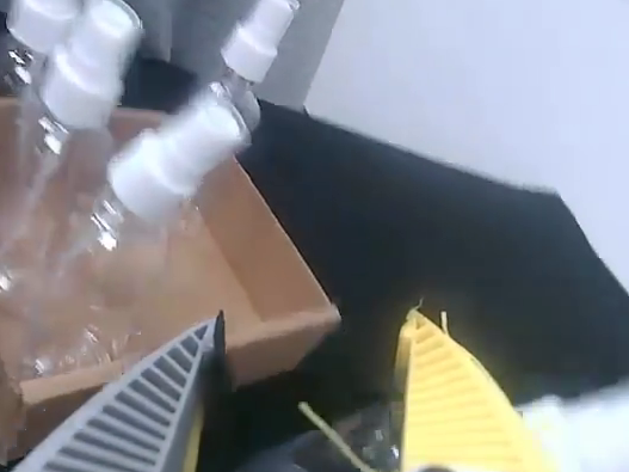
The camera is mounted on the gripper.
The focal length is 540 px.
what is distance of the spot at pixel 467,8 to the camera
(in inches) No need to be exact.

roughly 34in

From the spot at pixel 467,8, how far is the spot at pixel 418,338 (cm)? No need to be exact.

roughly 88cm

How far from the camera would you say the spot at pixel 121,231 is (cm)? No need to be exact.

roughly 18cm

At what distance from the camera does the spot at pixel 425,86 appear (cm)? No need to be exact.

roughly 93cm

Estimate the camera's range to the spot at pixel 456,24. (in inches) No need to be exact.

roughly 35in

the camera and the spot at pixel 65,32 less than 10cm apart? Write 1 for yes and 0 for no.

0

